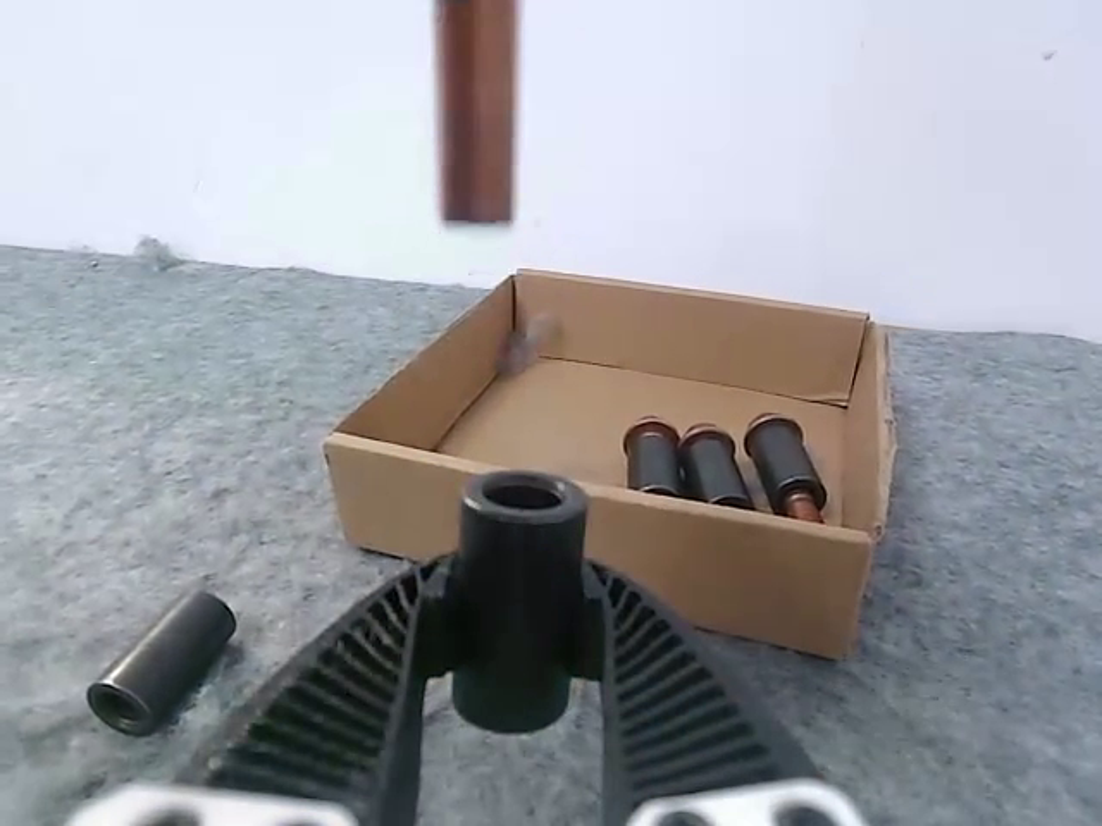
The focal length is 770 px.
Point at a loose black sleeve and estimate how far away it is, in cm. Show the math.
Pixel: (166, 659)
Endpoints: (142, 640), (191, 691)
Apparent size = sqrt((191 - 142)**2 + (691 - 640)**2) = 71 px
True size ~ 1.8 cm
Depth = focal length * true size / apparent size = 770 * 1.8 / 71 = 19.5 cm
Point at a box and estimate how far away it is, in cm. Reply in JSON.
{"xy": [689, 563], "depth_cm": 21.3}
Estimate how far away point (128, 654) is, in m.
0.198
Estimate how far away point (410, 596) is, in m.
0.112
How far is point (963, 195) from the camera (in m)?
0.359
